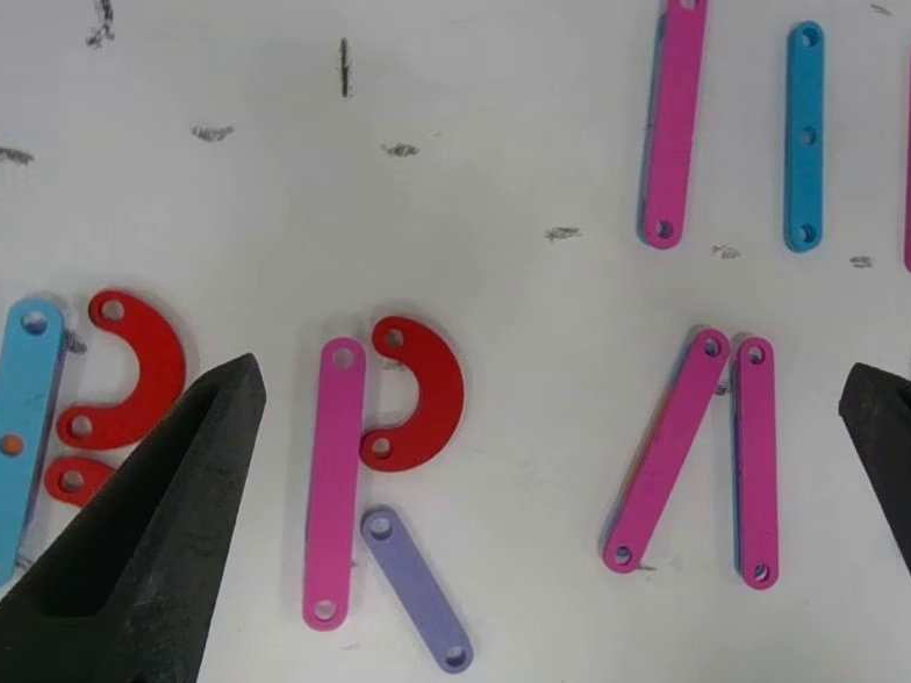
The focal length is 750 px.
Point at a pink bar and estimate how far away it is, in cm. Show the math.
Position in the image: (755, 352)
Endpoints: (752, 338), (758, 588)
Span in pixels = √((758 - 752)² + (588 - 338)²) = 250 px
Real span ≈ 13.0 cm
Depth = focal length · real span / span in pixels = 750 · 13.0 / 250 = 39.0 cm
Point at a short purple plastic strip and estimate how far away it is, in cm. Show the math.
Position in the image: (384, 532)
Endpoints: (370, 509), (464, 668)
Span in pixels = √((464 - 370)² + (668 - 509)²) = 185 px
Real span ≈ 9.0 cm
Depth = focal length · real span / span in pixels = 750 · 9.0 / 185 = 36.5 cm
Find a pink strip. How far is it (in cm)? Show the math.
Position in the image: (704, 361)
Endpoints: (613, 570), (717, 331)
Span in pixels = √((717 - 613)² + (570 - 331)²) = 261 px
Real span ≈ 13.1 cm
Depth = focal length · real span / span in pixels = 750 · 13.1 / 261 = 37.6 cm
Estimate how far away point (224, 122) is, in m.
0.33
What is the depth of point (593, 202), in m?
0.37
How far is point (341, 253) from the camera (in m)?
0.34
